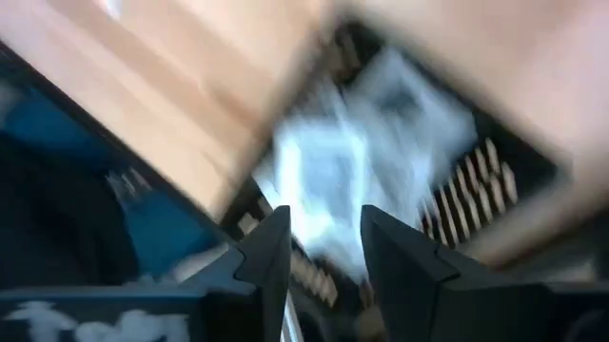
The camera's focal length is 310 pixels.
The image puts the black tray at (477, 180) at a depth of 16.1 centimeters.
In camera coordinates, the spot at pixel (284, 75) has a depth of 19.5 centimeters.
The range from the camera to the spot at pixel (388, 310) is 8.4 centimeters.
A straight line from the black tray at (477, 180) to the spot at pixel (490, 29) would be 7.4 centimeters long.
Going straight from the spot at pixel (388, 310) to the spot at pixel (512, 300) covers 4.6 centimeters.
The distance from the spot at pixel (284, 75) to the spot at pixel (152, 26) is 10.2 centimeters.
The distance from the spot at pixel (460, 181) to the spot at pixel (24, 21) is 34.9 centimeters.
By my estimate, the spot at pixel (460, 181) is 16.5 centimeters from the camera.
